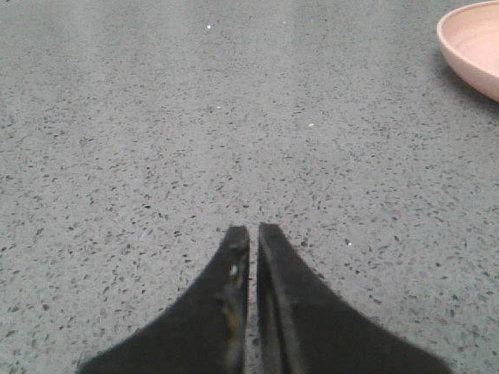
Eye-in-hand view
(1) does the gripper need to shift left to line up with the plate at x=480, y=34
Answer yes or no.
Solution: No.
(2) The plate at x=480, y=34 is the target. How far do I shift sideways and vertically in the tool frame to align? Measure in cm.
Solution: 19.0 centimeters right; 4.1 centimeters up.
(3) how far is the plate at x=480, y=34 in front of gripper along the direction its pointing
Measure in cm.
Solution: 25.9 centimeters.
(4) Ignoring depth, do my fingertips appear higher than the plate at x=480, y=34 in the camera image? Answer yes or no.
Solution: No.
